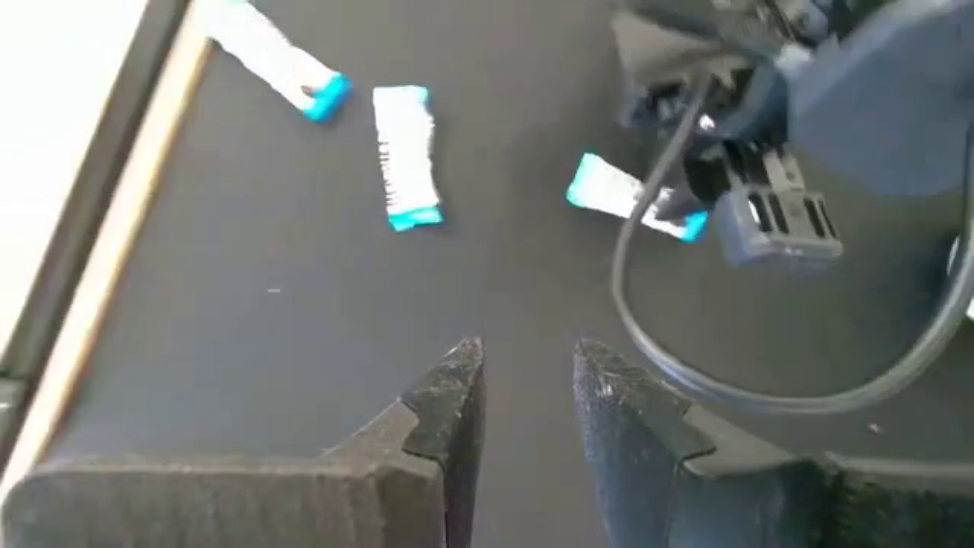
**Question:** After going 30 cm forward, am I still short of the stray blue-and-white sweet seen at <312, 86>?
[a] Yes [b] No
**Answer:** [b] No

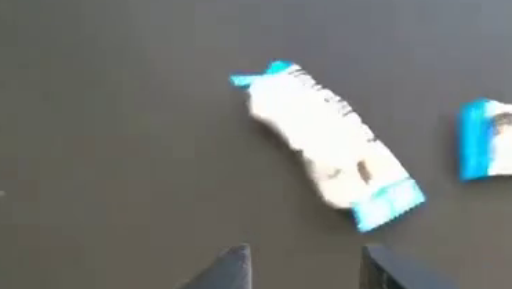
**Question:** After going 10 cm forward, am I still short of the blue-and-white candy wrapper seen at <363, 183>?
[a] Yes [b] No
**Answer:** [b] No

